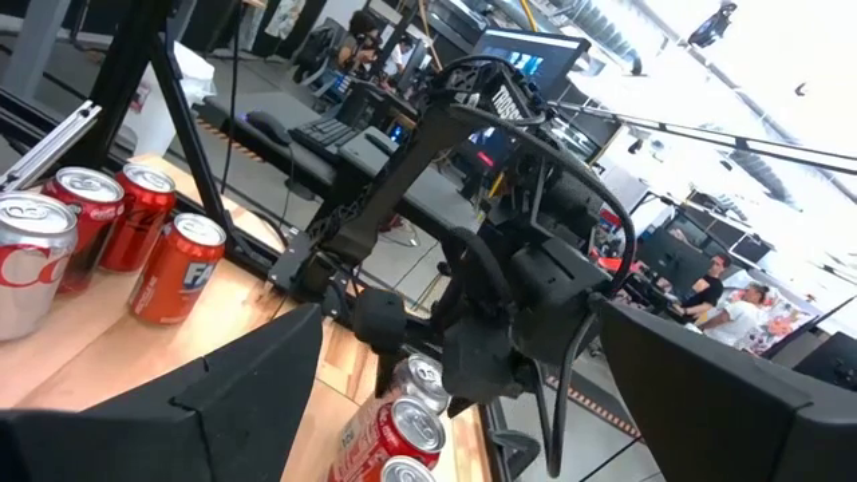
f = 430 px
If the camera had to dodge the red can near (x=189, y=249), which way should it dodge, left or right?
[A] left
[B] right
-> B
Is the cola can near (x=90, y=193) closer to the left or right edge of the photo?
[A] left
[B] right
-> A
